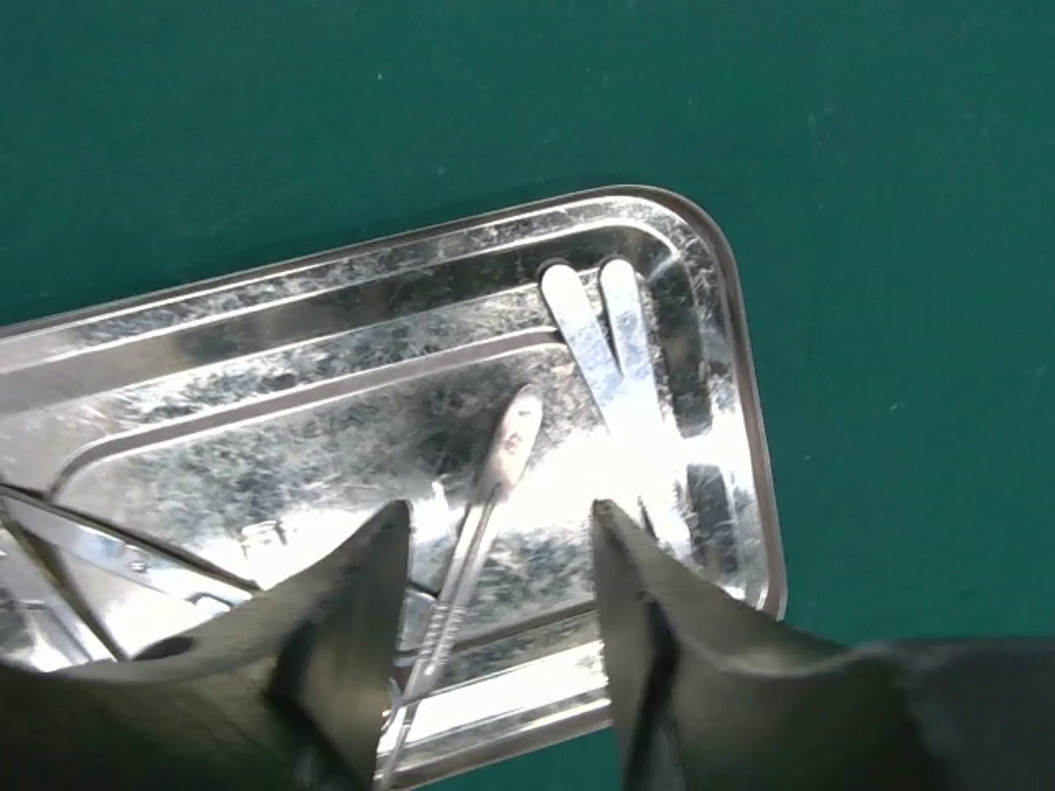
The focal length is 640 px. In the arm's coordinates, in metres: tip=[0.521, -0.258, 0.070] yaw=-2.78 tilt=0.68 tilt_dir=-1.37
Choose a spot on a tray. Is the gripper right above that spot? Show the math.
Tray: pixel (228, 419)
Going straight down, the gripper lands at: (488, 453)
Gap right in the picture ~ -0.074 m
Gap up in the picture ~ 0.012 m
Picture right, in the arm's axes = (cos(yaw), sin(yaw)) = (cos(-2.78), sin(-2.78)) = (-0.935, -0.354)
Picture up, in the arm's axes = (-sin(yaw), cos(yaw)) = (0.354, -0.935)
Move = gap right * picture right + gap up * picture up = -0.074 * (-0.935, -0.354) + 0.012 * (0.354, -0.935) = (0.073, 0.015) m
New position = tip + move = (0.521, -0.258) + (0.073, 0.015) = (0.594, -0.243) m
Length of the move = sqrt(0.073**2 + 0.015**2) = 0.075 m
Lined up (within 0.02 m)? 0.075 >= 0.02, so no
